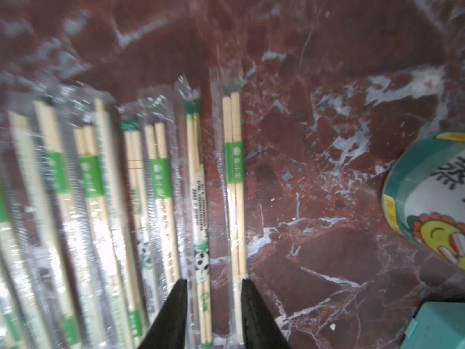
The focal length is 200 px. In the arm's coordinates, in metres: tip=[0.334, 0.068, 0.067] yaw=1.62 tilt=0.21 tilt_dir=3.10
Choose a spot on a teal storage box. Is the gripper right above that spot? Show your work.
Teal storage box: pixel (437, 320)
Going straight down, the gripper lands at: (213, 224)
Offset right in the picture ≈ 0.185 m
Offset up in the picture ≈ -0.074 m
Picture right, in the arm's axes = (cos(yaw), sin(yaw)) = (cos(1.62), sin(1.62)) = (-0.049, 0.999)
Picture up, in the arm's axes = (-sin(yaw), cos(yaw)) = (-0.999, -0.049)
Move = offset right × picture right + offset up × picture up = 0.185 × (-0.049, 0.999) + (-0.074) × (-0.999, -0.049) = (0.065, 0.188) m
New position = tip + move = (0.334, 0.068) + (0.065, 0.188) = (0.399, 0.256) m
Length of the move = √(0.065² + 0.188²) = 0.199 m
Lined up (within 0.02 m)? 0.199 ≥ 0.02, so no
